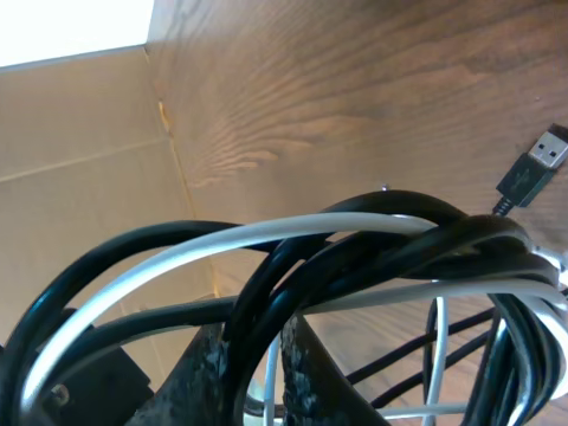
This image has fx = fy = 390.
Operator: Give the depth of the black USB plug near [536, 160] relative to the camera. Measure in meters. Digits only.
Robot: 0.185
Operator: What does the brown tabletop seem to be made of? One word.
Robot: Wood
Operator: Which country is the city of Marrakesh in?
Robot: Marrakesh is in Morocco.
Operator: From the camera, how far is the surface at [182, 297]? Measure in meters. Digits only.
Robot: 0.866
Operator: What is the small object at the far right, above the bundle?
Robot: A black USB plug
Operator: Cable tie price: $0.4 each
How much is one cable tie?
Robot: One cable tie costs $0.4.
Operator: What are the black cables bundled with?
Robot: The black cables are bundled together with white or light grey cables.
